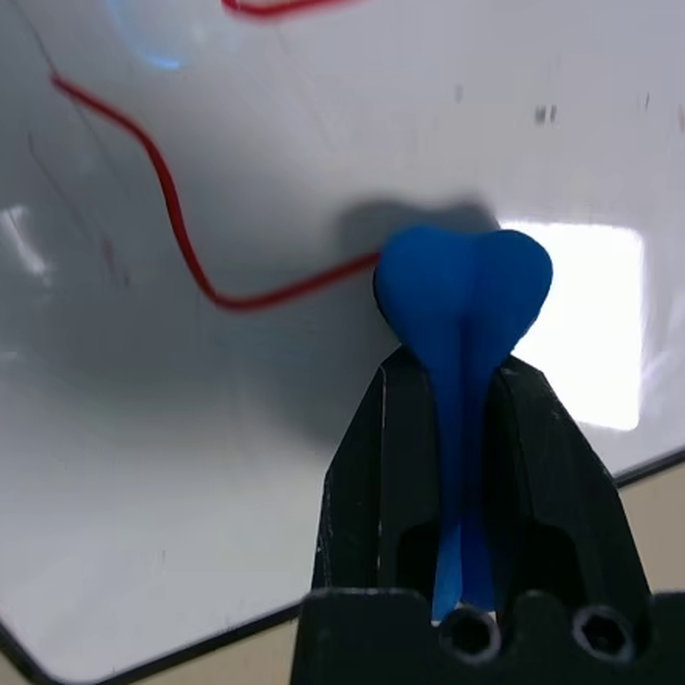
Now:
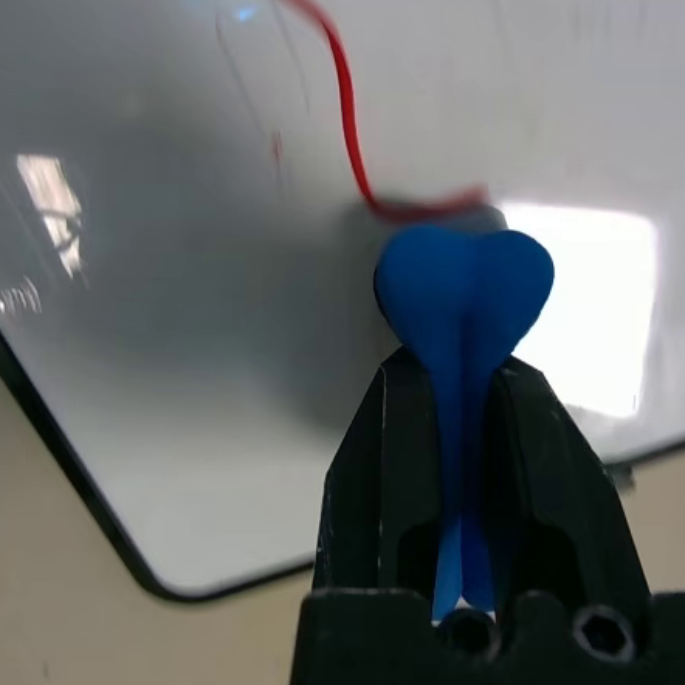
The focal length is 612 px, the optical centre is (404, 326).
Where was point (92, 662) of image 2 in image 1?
out of view
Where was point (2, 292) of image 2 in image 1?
out of view
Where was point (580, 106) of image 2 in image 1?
[396, 151]
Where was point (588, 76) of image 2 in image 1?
[399, 122]
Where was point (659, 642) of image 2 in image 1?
on the gripper
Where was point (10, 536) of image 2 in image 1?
out of view
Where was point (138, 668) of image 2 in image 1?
out of view
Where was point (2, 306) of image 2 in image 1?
out of view
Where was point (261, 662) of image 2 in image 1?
out of view
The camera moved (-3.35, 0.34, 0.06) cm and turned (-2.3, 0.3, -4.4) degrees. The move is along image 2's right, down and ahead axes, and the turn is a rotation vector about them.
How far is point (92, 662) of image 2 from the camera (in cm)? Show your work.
In image 1: out of view, so can't triangulate
Depth: about 13.0 cm
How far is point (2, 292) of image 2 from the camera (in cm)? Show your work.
In image 1: out of view, so can't triangulate
Depth: about 11.3 cm
